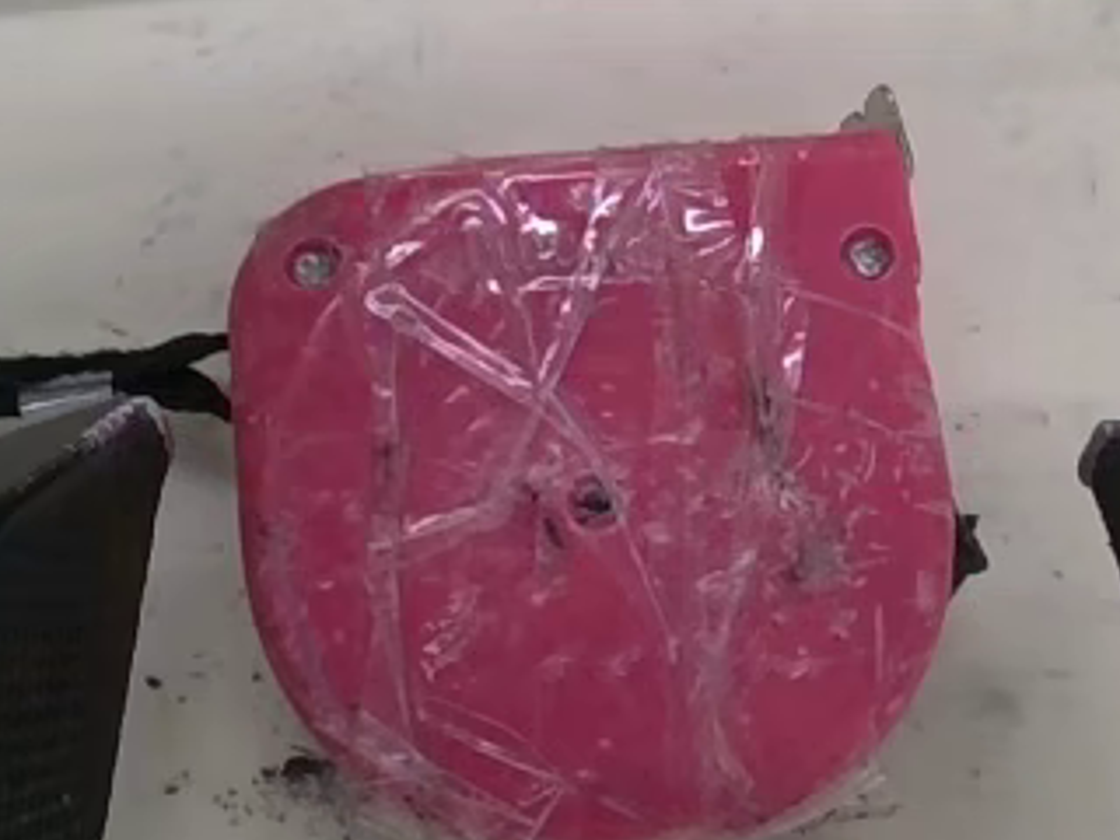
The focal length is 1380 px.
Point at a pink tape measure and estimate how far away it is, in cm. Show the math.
Pixel: (589, 435)
Opposite edges: (243, 544), (943, 451)
Size in the image = sqrt((943 - 243)^2 + (544 - 451)^2) = 706 px
True size: about 5.2 cm
Distance = focal length * true size / size in the image = 1380 * 5.2 / 706 = 10.2 cm
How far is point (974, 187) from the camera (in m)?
0.129
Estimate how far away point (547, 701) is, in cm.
9.7
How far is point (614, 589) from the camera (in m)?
0.098
